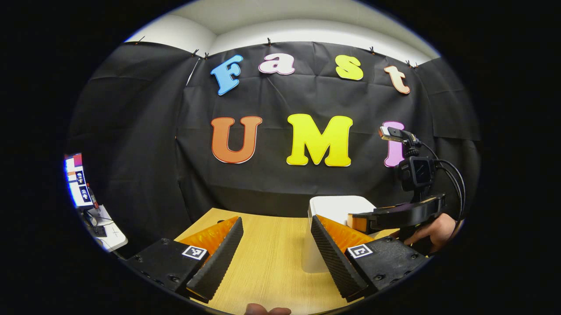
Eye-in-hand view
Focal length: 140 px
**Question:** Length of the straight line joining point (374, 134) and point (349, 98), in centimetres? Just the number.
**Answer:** 23.8

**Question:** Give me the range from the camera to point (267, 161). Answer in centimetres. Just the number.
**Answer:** 64.4

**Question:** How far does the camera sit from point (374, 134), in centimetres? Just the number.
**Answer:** 56.6

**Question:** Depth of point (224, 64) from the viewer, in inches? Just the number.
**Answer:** 23.7

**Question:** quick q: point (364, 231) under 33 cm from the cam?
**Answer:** Yep

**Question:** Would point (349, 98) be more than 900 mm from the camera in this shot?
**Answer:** Nope

